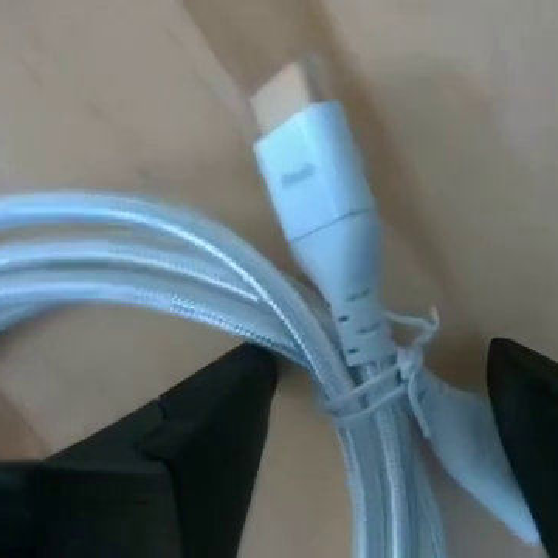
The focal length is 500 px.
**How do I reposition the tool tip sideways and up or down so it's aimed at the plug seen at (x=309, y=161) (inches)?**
left: 0.6, up: 1.8

